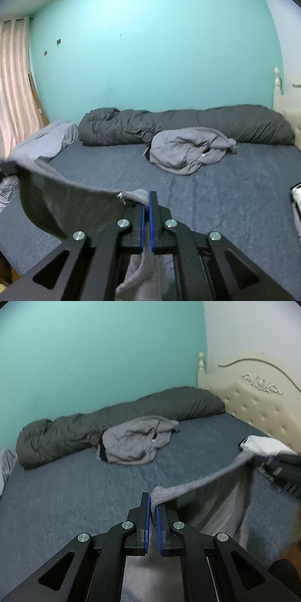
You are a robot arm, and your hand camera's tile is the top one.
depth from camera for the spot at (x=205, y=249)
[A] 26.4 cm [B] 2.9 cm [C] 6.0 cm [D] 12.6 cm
[C] 6.0 cm
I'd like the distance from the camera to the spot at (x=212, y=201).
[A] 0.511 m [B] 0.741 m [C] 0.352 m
[A] 0.511 m
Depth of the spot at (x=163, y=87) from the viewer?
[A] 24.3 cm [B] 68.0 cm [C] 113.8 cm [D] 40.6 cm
[C] 113.8 cm
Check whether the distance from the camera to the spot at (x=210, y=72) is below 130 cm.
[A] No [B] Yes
[B] Yes
